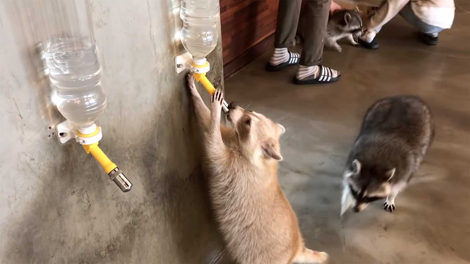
At what distance from the camera does the point at (x=131, y=217) appear (feet)? 4.7
At what distance from the camera does the black slide sandal at (x=320, y=78) appear (feet)? 8.6
At what distance from the camera does the raccoon in background at (x=387, y=151) appear (feet)? 6.3
At what distance from the camera does the point at (x=57, y=204) appear (feet)? 4.2
At what distance from the camera does the point at (x=277, y=77) appear (feet)? 8.8
At what distance from the camera does the point at (x=279, y=226) appear (feet)? 5.4
Not the pixel distance, the real one: how far is the raccoon in background at (x=387, y=151) from the black slide sandal at (x=320, y=78) (feet)? 2.6
